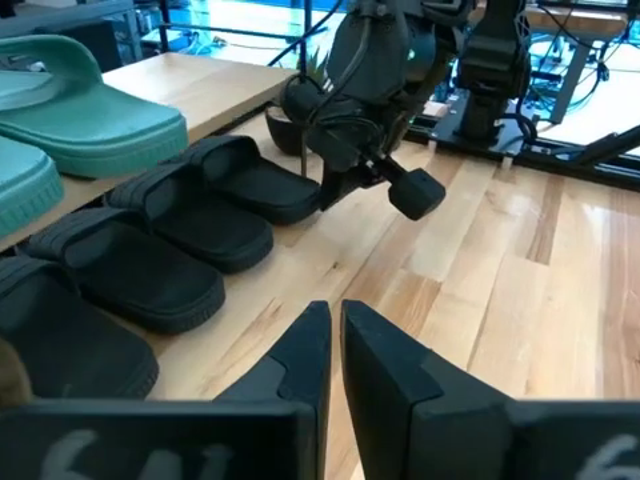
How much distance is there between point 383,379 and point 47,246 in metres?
0.391

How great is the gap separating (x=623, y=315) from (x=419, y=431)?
438 mm

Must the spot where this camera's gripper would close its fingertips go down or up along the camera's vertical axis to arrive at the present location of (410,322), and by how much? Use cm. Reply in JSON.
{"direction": "down", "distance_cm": 5.3}

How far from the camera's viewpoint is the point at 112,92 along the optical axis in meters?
0.340

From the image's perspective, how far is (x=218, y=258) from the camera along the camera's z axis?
1.347 ft

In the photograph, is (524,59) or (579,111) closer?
(524,59)

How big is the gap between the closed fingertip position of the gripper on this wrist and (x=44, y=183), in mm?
194

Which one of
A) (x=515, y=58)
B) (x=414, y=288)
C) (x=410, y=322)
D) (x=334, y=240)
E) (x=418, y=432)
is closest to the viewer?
(x=418, y=432)

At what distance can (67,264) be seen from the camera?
36.9 centimetres

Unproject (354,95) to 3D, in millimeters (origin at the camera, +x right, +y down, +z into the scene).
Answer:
(26, -113, 340)

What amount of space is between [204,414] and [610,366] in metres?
0.415

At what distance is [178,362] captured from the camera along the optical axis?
34.3 centimetres

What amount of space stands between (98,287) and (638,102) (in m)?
3.245

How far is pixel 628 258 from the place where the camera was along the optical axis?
471mm

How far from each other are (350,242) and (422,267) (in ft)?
0.271

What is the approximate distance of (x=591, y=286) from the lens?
43.4cm

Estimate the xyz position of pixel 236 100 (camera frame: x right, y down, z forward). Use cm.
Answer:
(-7.9, -13.0, 40.2)

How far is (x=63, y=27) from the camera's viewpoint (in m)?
2.826

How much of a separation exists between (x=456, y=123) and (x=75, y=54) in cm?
54.1

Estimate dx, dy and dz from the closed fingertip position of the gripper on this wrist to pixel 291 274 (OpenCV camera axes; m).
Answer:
(-0.034, 0.014, 0.325)

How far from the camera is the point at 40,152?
23.8cm

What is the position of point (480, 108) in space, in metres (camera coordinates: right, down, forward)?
(0.227, -0.187, 0.625)

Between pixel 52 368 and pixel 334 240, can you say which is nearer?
pixel 52 368

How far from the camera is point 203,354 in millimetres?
352

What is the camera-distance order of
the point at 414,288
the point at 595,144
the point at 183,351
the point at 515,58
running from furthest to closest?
the point at 595,144, the point at 515,58, the point at 414,288, the point at 183,351

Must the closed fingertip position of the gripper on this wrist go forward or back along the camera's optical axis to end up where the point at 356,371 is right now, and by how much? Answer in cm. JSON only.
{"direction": "back", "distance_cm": 2.5}
